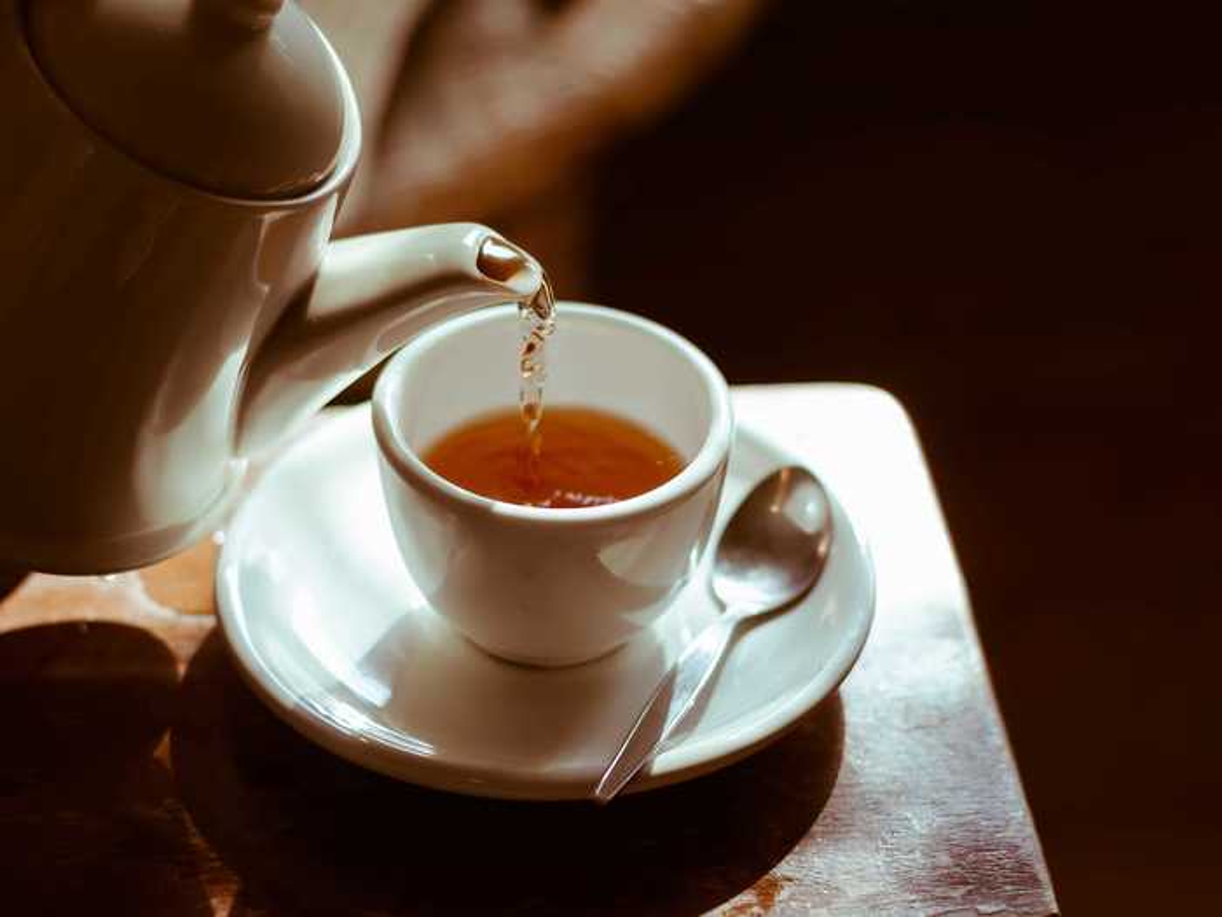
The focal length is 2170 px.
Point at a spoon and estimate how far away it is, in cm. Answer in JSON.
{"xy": [746, 589], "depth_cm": 50.3}
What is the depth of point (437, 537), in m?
0.459
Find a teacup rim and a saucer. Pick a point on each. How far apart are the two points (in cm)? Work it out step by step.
Teacup rim: pixel (547, 514), depth ≈ 44.5 cm
Saucer: pixel (463, 696), depth ≈ 47.1 cm
Offset across the image ≈ 4.4 cm
Depth offset = 47.1 - 44.5 = 2.6 cm
Straight-line distance = sqrt(offset across the image^2 + depth offset^2) = sqrt(4.4^2 + 2.6^2) = 5.1 cm
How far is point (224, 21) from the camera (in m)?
0.418
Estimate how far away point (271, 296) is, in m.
0.450
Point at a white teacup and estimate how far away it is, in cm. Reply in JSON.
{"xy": [535, 545], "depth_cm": 44.6}
